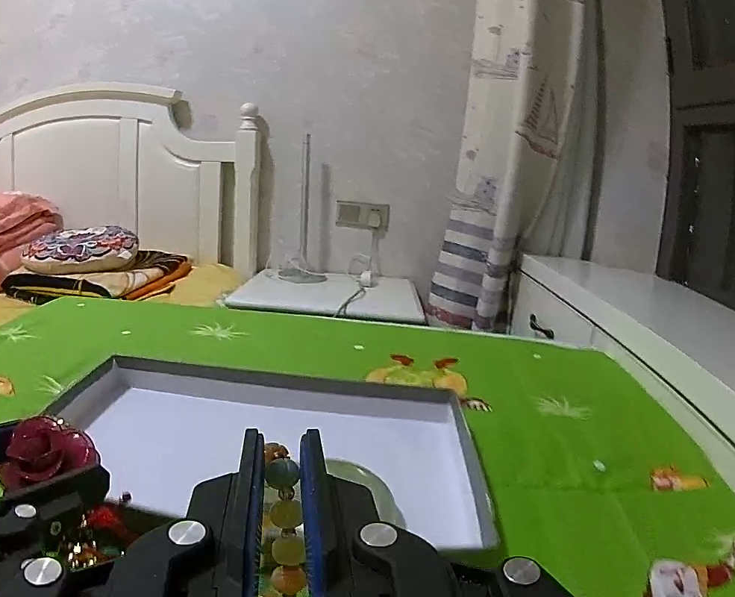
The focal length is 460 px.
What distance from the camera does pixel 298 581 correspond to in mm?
100

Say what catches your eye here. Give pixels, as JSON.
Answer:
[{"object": "hanging pastel bead bracelet", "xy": [286, 556]}]

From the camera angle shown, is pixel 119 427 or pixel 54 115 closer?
pixel 119 427

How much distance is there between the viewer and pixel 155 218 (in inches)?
58.82

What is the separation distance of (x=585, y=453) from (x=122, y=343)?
47.5 centimetres

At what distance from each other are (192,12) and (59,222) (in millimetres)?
949

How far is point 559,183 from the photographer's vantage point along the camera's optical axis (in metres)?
0.969

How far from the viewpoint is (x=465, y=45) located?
4.539ft

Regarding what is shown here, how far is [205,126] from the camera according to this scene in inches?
57.04

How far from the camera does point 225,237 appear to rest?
1524 mm

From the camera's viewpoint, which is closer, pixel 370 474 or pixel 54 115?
pixel 370 474

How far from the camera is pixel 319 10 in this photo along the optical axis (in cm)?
135.8

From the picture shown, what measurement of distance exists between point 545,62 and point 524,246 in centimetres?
41.8

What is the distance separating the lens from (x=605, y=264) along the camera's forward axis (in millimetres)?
1040

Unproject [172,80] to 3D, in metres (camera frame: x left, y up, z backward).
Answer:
(0.655, 0.795, -1.410)

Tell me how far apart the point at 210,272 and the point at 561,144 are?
1.073 metres

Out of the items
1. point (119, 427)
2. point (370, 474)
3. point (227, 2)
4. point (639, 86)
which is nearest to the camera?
point (370, 474)

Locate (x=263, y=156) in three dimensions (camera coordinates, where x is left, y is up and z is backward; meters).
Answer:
(0.336, 0.483, -1.473)
